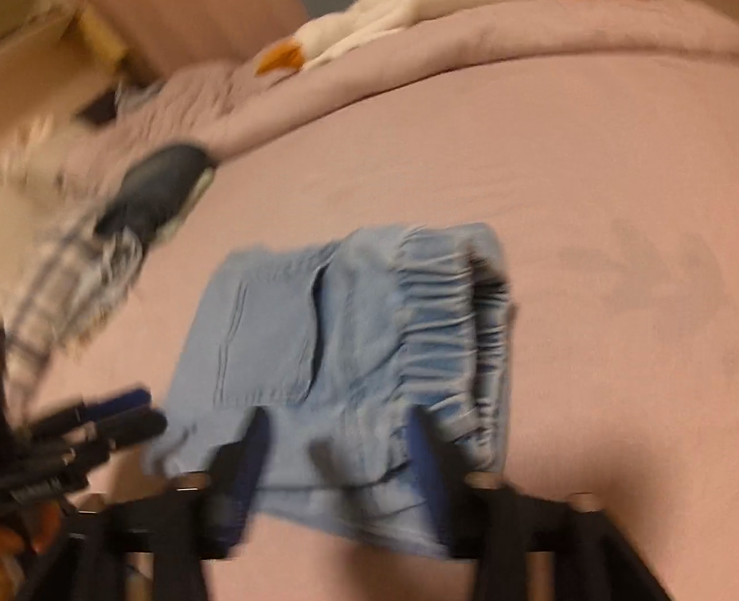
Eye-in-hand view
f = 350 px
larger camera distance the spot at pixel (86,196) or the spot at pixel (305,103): The spot at pixel (86,196)
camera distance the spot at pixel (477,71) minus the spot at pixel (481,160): 122 mm
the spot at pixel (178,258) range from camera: 430 mm
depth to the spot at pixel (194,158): 557 mm
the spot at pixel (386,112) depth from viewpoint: 415 mm
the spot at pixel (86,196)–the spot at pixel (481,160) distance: 959 mm
